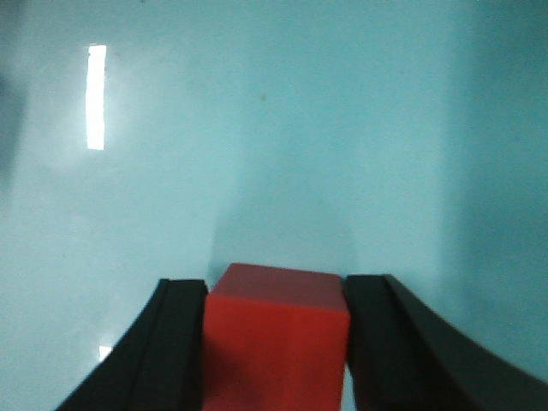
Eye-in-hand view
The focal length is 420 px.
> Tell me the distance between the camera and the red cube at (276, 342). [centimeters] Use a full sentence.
Looking through the camera, the red cube at (276, 342) is about 9.7cm away.
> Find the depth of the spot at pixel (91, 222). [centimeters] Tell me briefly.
The spot at pixel (91, 222) is at a depth of 15.2cm.
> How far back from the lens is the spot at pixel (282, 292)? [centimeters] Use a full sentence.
The camera is separated from the spot at pixel (282, 292) by 10.7cm.
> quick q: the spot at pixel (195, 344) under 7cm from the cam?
No
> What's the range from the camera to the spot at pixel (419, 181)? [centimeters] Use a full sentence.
The spot at pixel (419, 181) appears at a camera distance of 14.3cm.
